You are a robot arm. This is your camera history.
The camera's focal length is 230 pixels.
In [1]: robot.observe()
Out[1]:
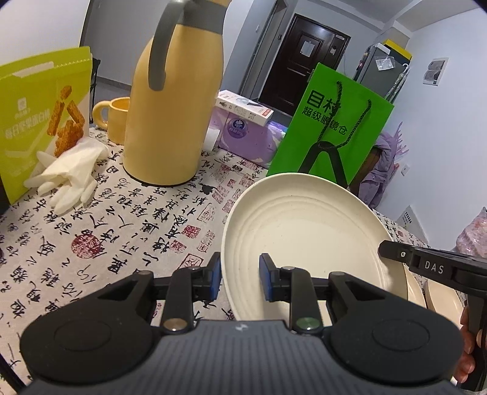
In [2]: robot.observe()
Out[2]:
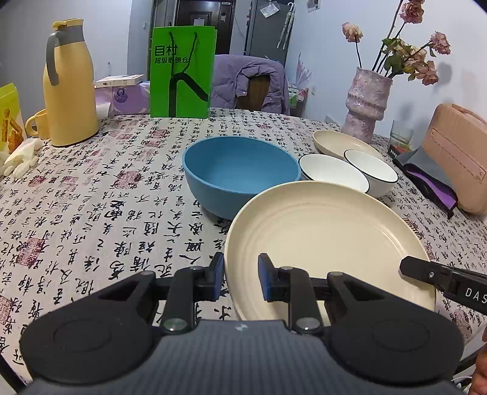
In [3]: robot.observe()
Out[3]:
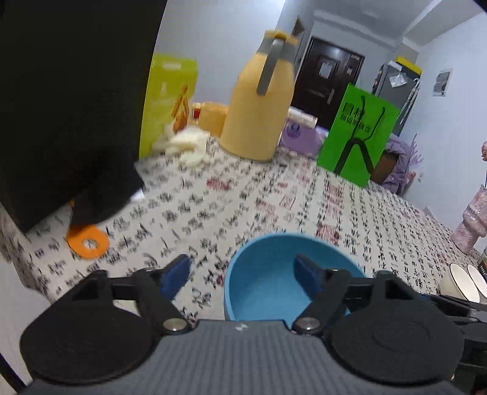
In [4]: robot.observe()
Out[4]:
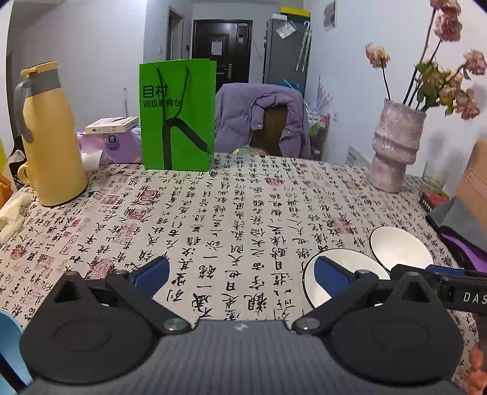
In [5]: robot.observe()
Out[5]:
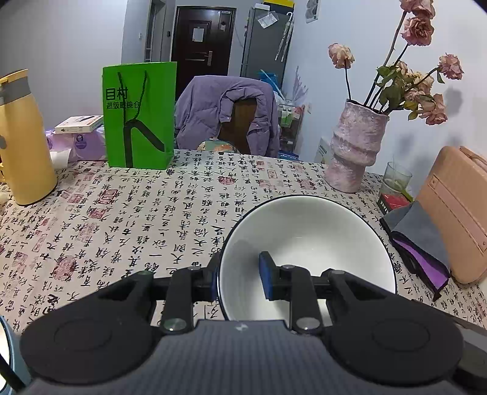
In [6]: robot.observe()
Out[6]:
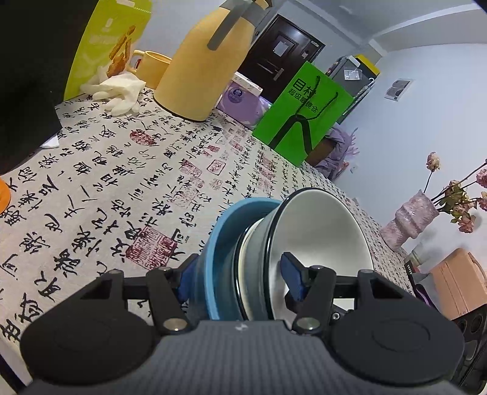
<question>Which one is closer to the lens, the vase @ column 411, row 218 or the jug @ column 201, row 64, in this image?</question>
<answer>jug</answer>
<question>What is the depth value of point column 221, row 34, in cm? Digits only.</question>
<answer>32.9</answer>
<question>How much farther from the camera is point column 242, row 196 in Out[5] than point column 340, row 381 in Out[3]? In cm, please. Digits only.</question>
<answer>48.1</answer>
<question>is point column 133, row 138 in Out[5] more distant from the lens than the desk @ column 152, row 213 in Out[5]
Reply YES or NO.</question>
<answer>YES</answer>
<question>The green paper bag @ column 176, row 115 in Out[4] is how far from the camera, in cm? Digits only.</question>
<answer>49.0</answer>
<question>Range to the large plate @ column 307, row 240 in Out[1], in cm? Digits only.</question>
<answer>20.2</answer>
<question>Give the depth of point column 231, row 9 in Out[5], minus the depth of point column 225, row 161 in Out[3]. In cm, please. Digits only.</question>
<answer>278.3</answer>
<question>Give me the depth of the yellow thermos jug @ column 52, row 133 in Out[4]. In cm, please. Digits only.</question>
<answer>32.8</answer>
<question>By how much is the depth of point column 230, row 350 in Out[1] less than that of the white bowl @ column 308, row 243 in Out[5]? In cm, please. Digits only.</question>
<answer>11.7</answer>
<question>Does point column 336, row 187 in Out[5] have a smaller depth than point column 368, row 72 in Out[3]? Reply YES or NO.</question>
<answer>YES</answer>
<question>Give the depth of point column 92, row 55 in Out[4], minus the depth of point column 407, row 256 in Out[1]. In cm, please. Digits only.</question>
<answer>181.3</answer>
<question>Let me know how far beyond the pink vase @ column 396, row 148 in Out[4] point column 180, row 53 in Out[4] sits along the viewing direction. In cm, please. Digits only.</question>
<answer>294.9</answer>
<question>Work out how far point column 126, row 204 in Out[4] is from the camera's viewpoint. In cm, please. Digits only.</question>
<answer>42.0</answer>
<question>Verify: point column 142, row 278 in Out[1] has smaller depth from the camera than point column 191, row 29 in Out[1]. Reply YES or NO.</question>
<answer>YES</answer>
